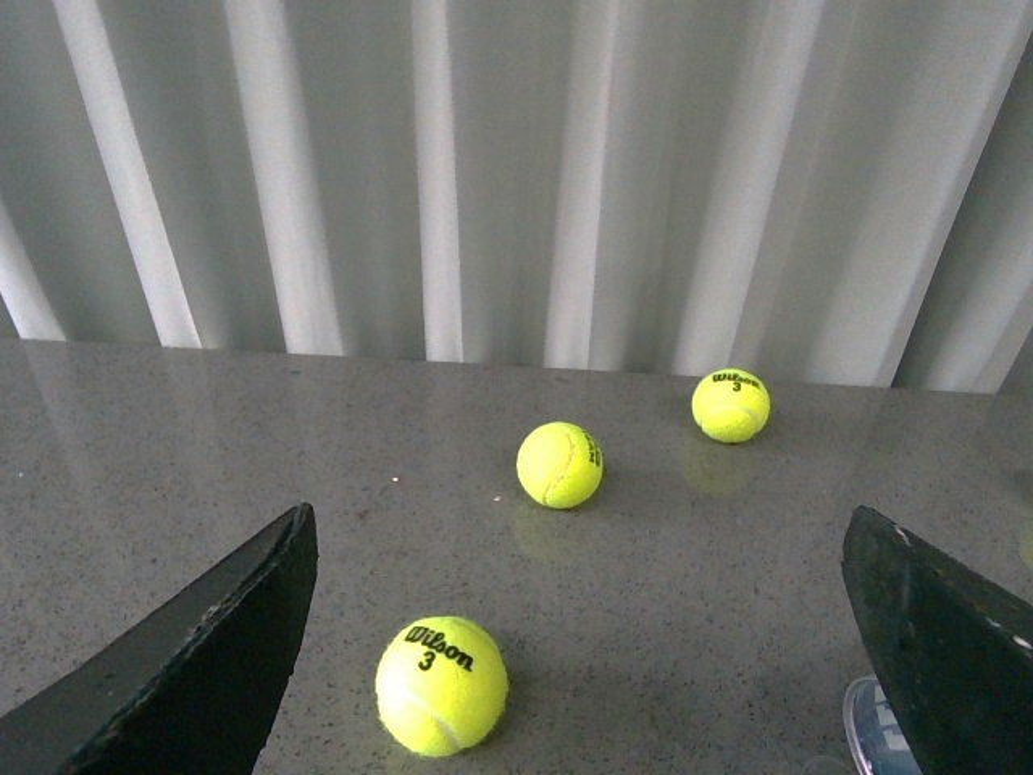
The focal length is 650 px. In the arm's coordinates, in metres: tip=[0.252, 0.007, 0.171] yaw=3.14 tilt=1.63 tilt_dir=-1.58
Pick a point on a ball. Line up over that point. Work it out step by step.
Ball: pixel (443, 682)
Going straight down, the gripper lands: below the image
Offset right in the image ≈ -0.038 m
Offset up in the image ≈ 0.137 m
Image right, in the arm's axes = (cos(yaw), sin(yaw)) = (cos(3.14), sin(3.14)) = (-1.000, 0.002)
Image up, in the arm's axes = (-sin(yaw), cos(yaw)) = (-0.002, -1.000)
Move = offset right · image right + offset up · image up = -0.038 · (-1.000, 0.002) + 0.137 · (-0.002, -1.000) = (0.038, -0.137) m
Goal = tip + move = (0.252, 0.007) + (0.038, -0.137) = (0.290, -0.130) m
Distance to move = √(0.038² + (-0.137)²) = 0.142 m
Already lined up (within 0.02 m)? 0.142 ≥ 0.02, so no
